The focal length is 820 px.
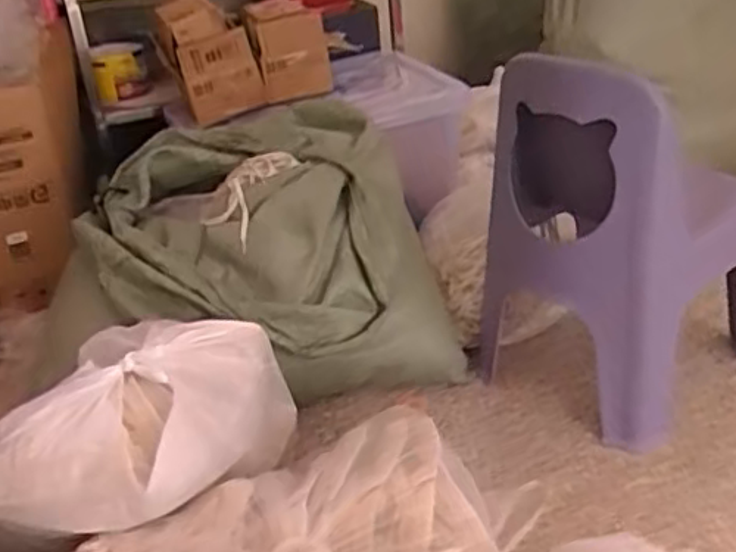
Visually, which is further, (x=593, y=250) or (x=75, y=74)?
(x=75, y=74)

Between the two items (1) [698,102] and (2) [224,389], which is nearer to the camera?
(2) [224,389]

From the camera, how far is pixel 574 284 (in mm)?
1246

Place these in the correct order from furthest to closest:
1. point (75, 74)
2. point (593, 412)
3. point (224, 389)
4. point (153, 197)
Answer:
point (75, 74), point (153, 197), point (593, 412), point (224, 389)

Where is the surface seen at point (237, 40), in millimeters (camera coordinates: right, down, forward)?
(-235, -425, 1487)

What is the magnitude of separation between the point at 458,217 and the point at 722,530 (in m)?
0.658

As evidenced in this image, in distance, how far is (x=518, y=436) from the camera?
1297 millimetres

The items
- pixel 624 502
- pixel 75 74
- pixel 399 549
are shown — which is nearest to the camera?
pixel 399 549

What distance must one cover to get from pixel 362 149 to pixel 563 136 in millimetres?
365

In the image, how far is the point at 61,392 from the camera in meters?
0.934

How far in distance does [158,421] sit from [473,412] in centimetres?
58.1

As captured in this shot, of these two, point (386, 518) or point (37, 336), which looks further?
point (37, 336)

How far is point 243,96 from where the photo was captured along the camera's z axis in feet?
5.094

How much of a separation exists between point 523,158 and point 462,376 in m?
0.408

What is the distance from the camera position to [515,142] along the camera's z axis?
3.909 ft

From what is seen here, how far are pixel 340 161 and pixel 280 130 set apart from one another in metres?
0.142

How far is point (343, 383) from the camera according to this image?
1374mm

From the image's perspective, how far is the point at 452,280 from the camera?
1.403 metres

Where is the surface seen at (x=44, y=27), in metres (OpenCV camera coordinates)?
(-0.672, -0.518, 1.726)

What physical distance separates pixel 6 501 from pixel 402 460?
0.422 meters

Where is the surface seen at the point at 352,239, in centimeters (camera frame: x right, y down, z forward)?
(-2.4, -5.8, 130.1)

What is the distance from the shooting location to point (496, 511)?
1.107 metres

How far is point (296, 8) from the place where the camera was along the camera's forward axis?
5.018ft
